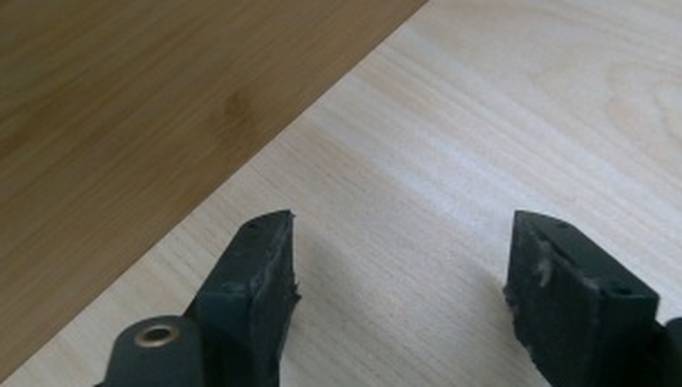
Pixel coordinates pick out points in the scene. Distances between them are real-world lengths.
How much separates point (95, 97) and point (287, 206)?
52mm

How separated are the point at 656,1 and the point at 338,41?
10.3 centimetres

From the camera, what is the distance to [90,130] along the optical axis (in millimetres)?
91

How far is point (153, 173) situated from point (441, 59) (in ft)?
0.289

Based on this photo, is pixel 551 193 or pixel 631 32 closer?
pixel 551 193

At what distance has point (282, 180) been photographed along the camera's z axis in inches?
5.10

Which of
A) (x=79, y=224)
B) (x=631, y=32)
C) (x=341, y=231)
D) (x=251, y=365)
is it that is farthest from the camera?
(x=631, y=32)

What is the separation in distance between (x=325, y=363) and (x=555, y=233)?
2.21 inches

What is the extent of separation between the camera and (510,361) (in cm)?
10.3

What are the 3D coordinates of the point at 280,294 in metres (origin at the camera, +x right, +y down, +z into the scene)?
(-0.010, 0.017, 0.083)

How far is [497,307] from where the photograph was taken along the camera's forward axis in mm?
109

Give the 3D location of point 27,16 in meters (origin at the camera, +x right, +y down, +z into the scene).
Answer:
(-0.045, -0.025, 0.072)

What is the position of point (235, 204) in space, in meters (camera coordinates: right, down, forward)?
(-0.027, 0.003, 0.127)

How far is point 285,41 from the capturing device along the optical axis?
0.117 metres

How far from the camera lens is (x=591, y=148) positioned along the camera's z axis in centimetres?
12.7

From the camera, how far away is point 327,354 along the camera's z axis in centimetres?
10.7

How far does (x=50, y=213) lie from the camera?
0.308ft

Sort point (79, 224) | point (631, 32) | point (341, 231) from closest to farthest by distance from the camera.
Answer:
1. point (79, 224)
2. point (341, 231)
3. point (631, 32)

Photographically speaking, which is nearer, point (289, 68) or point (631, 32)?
point (289, 68)

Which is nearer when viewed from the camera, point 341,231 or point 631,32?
point 341,231

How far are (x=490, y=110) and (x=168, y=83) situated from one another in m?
0.084

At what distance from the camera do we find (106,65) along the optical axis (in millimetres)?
86

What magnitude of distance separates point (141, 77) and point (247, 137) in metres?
0.037
